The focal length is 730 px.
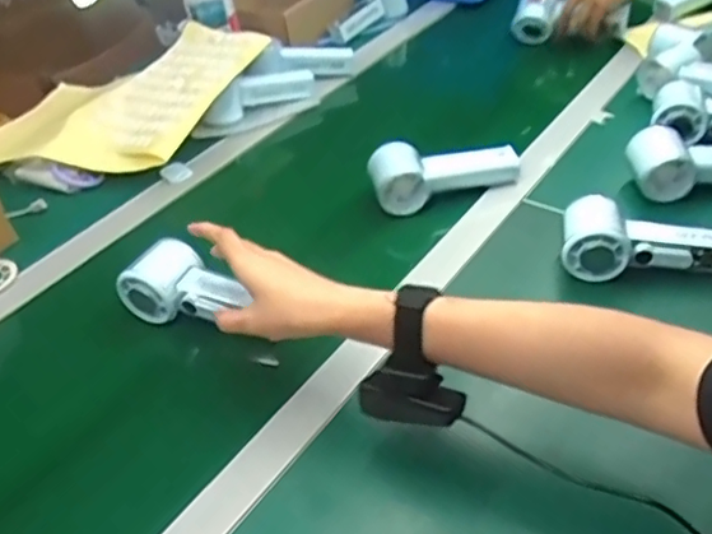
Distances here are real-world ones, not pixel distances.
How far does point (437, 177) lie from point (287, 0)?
2.290ft

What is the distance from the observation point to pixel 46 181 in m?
0.88

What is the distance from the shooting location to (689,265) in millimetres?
621

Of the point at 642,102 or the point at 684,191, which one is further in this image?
the point at 642,102

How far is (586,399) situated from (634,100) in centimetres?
51.3

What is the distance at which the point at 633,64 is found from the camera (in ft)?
3.41

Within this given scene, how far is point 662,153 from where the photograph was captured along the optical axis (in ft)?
2.37

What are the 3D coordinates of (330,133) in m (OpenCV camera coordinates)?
(-0.038, -0.203, 1.105)

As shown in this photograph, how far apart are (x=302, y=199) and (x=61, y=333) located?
49.1cm

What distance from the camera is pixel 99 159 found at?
2.897 ft

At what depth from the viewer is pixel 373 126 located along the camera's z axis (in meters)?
1.10

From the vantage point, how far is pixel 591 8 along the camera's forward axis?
1.11 metres

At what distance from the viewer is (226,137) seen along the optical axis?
959 mm

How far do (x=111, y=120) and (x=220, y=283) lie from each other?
0.39m

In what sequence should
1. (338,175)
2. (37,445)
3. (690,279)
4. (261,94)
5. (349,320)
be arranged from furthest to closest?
1. (338,175)
2. (261,94)
3. (37,445)
4. (690,279)
5. (349,320)

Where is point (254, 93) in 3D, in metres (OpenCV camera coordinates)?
(-0.136, -0.233, 0.982)

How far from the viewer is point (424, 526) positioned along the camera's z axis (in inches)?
18.87

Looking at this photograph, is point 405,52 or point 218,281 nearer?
point 218,281

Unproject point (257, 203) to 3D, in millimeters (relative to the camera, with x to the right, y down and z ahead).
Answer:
(-164, -107, 1232)

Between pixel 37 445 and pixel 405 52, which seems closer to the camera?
pixel 37 445

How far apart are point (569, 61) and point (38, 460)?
3.155ft

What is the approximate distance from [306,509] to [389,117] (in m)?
0.71

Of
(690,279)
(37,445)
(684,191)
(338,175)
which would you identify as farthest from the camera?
(338,175)
